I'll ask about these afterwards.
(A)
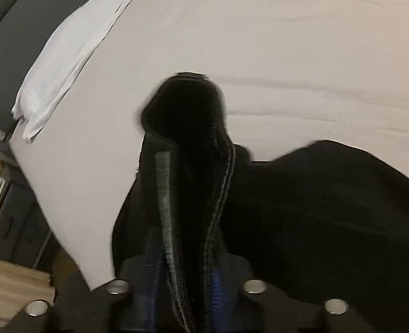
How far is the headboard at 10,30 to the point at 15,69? Roughly 0.239 metres
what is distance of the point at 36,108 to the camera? Roughly 0.946 metres
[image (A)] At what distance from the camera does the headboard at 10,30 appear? Roughly 1.045 metres
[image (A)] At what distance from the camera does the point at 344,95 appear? Roughly 0.267 metres
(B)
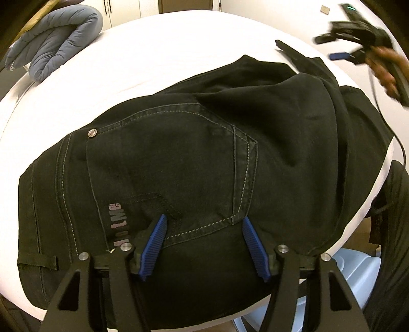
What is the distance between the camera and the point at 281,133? Roughly 0.159 metres
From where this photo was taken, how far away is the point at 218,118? Roughly 0.176 metres
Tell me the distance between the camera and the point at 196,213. Roughly 0.138 metres
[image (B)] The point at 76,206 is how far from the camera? Roughly 0.140 metres
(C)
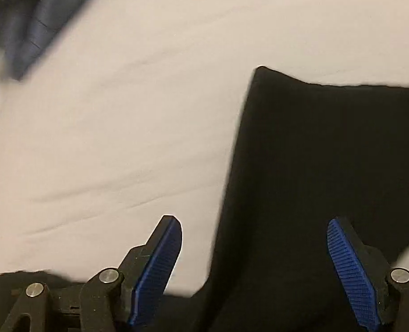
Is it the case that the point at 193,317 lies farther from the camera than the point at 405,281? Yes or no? Yes
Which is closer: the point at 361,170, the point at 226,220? The point at 361,170
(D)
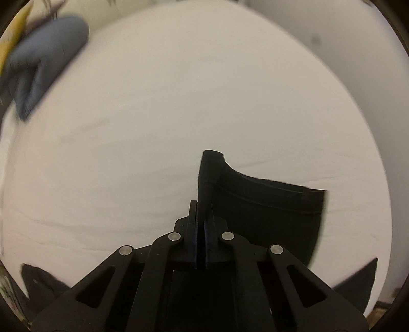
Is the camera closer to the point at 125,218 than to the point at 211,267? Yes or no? No
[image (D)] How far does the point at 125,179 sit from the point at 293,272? Roughly 0.234 metres
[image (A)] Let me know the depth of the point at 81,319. Roughly 0.060 metres
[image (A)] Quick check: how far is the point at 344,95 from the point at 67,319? Roughly 0.310 metres
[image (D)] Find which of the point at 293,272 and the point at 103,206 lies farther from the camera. The point at 103,206
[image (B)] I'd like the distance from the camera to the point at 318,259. Roughly 0.060 metres
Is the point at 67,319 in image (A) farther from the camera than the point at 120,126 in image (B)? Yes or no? No
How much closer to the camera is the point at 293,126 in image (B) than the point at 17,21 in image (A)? 0.896 metres
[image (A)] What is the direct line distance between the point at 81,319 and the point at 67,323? Roughly 0.005 metres
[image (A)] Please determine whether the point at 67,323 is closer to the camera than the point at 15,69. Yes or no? Yes
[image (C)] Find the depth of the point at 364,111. Roughly 0.233 metres
